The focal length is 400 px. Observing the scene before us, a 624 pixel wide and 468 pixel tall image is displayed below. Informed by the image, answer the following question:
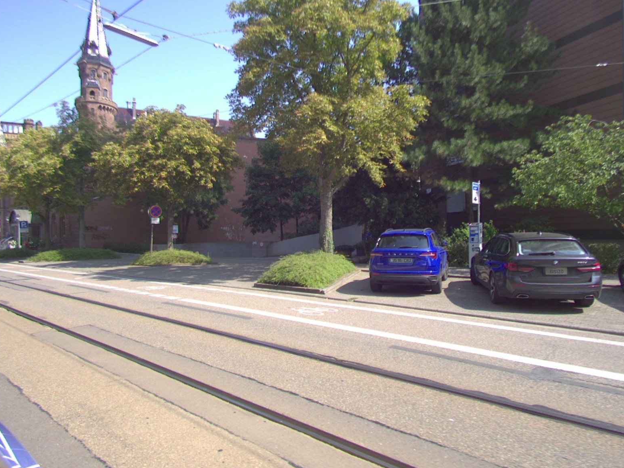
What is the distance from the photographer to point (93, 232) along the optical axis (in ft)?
132

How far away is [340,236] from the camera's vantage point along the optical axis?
33.2 m

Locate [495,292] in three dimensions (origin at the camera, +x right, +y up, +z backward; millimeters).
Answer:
(3922, -1222, -8500)

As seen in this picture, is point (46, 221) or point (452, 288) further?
point (46, 221)

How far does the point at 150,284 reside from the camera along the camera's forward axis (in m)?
13.4

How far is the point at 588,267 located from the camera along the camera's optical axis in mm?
7298

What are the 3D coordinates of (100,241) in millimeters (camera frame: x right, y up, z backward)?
(-21211, -780, -40524)

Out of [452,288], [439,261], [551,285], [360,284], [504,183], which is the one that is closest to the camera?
[551,285]

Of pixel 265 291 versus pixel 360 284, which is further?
pixel 360 284

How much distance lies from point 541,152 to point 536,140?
0.65 metres

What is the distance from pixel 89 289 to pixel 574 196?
16.3 meters

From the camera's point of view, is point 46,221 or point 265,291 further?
point 46,221

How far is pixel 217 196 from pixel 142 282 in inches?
819

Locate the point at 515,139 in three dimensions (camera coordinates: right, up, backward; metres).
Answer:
(7.63, 3.45, -14.94)

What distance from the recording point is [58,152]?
2864cm

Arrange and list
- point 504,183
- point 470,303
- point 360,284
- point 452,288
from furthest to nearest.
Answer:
point 504,183
point 360,284
point 452,288
point 470,303

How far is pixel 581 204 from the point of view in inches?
540

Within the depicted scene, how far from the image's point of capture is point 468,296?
9211 millimetres

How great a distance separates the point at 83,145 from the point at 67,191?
341 centimetres

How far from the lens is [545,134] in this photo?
14.1 m

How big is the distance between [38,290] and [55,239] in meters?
36.3

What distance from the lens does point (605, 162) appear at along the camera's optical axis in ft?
40.0

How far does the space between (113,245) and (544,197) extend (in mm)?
36437
